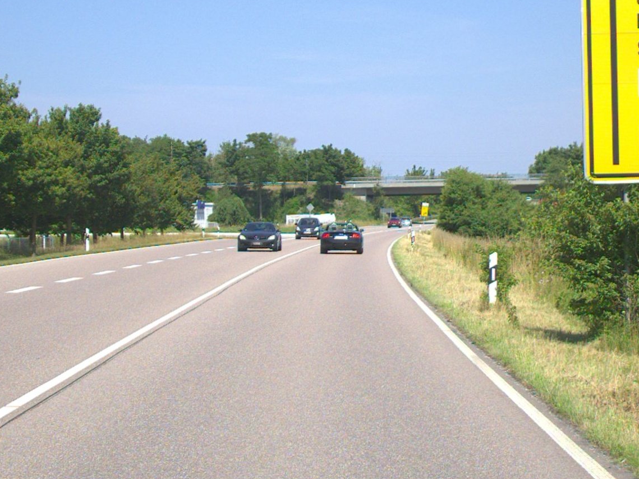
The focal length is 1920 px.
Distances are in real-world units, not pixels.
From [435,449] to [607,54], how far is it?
36.4 feet

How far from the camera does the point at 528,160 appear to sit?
23235 mm

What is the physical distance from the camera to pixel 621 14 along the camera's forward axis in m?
22.7

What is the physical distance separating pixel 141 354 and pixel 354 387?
412 cm

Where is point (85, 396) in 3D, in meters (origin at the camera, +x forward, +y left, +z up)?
(15.99, 1.95, -1.29)

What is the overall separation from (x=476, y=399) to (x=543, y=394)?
31.4 inches

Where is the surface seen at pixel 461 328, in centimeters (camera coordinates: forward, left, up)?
(2576, -191, -118)

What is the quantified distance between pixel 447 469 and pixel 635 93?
12.0 m

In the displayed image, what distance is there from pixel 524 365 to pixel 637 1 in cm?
567

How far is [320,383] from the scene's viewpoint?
56.9 feet

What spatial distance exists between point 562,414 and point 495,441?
1964mm

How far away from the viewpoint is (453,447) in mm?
12694

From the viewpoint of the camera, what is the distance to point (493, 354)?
69.6 ft

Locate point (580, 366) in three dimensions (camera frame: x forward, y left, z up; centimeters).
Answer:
(1777, -241, -117)

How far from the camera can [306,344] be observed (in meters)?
22.5

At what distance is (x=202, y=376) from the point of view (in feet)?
59.0

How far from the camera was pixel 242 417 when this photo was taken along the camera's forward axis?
47.4ft

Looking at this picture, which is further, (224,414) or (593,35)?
(593,35)

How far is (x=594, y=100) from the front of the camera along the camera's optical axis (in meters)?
22.7

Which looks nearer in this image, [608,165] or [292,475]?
[292,475]

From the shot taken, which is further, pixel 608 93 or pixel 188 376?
pixel 608 93

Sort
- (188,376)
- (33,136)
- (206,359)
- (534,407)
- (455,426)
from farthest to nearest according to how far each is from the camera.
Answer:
1. (33,136)
2. (206,359)
3. (188,376)
4. (534,407)
5. (455,426)

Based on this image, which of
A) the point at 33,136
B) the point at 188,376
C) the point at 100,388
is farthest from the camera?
the point at 33,136
